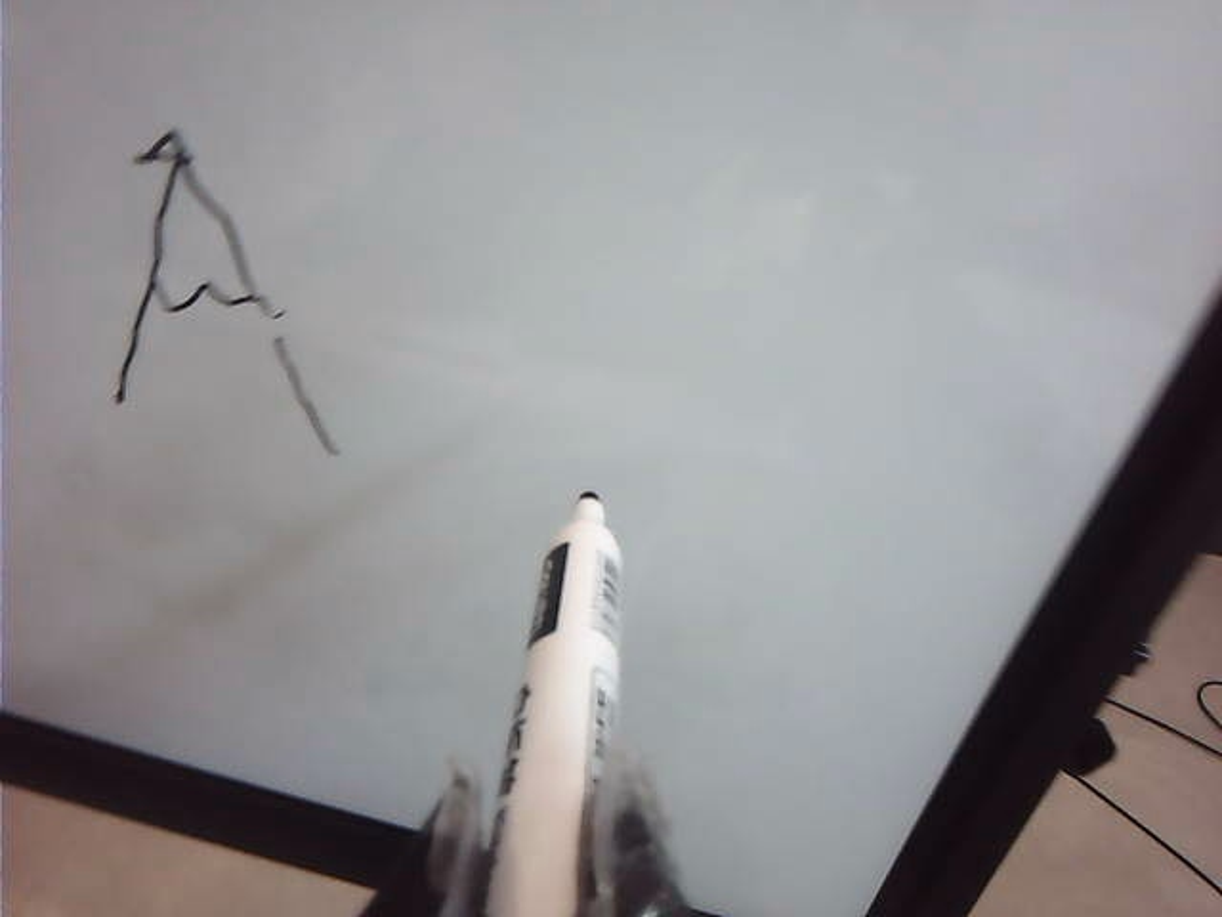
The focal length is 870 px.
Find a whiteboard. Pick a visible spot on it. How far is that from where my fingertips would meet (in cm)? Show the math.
Where the fingertips would meet: pixel (540, 793), depth ≈ 9.6 cm
Whiteboard: pixel (764, 287), depth ≈ 30.3 cm
Forward = object depth − fingertip depth = 30.3 − 9.6 = 20.7 cm
Right of the fingertips ≈ 5.9 cm
Down from the fingertips ≈ -9.6 cm
Straight-line distance = √(forward² + right² + down²) = √(20.7² + 5.9² + (-9.6)²) = 23.6 cm
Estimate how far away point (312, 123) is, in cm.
30.3
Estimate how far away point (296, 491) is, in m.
0.371
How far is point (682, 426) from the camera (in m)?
0.331
